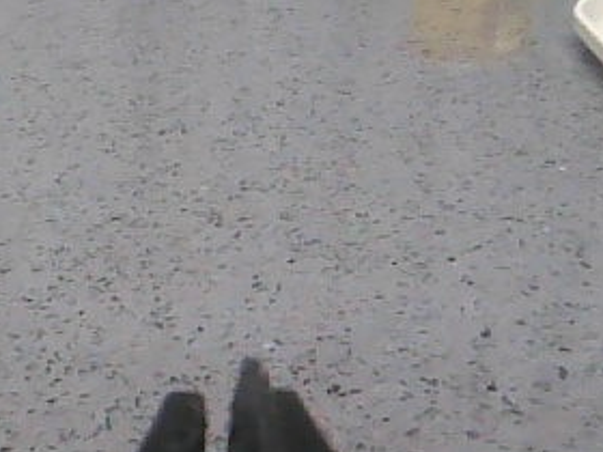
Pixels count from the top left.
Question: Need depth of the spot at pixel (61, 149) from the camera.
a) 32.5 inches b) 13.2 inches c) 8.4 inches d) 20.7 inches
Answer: b)

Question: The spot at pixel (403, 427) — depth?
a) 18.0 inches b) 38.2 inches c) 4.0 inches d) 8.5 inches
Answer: d)

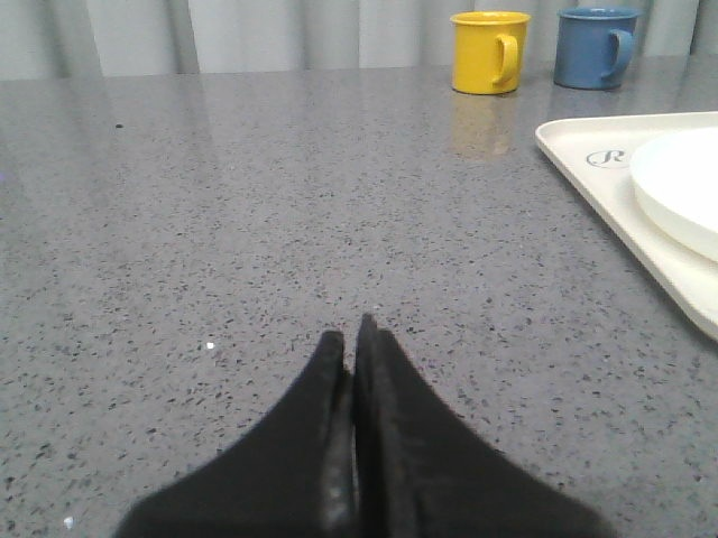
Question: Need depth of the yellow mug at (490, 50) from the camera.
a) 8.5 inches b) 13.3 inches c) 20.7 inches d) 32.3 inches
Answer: c)

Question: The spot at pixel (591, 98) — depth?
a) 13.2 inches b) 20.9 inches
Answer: b)

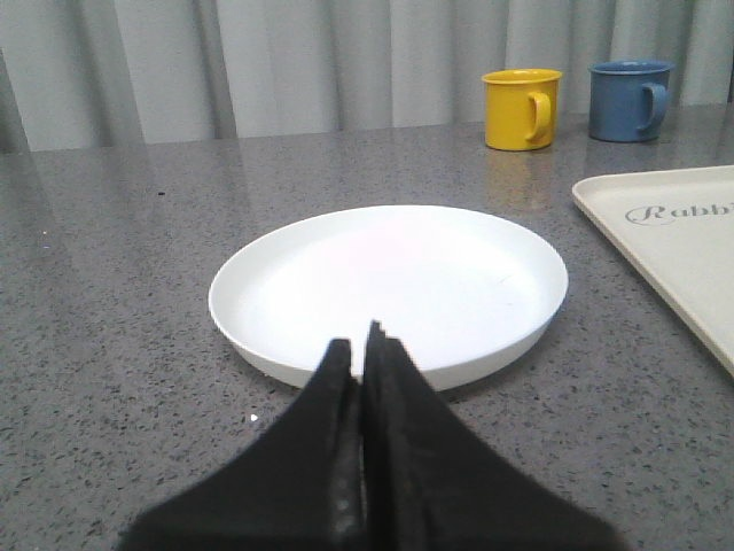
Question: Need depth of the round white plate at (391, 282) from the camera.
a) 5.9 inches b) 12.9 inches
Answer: b)

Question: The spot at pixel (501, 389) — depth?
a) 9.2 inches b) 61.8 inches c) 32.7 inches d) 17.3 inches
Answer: a)

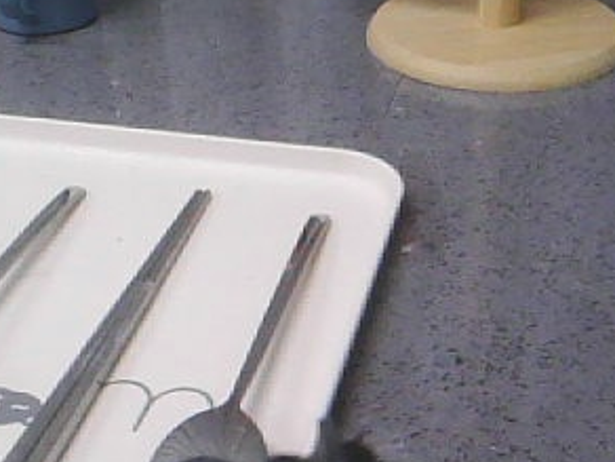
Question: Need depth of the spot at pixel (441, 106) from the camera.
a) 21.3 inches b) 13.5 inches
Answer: a)

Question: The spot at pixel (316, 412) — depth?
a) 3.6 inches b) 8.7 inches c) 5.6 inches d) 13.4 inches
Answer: d)

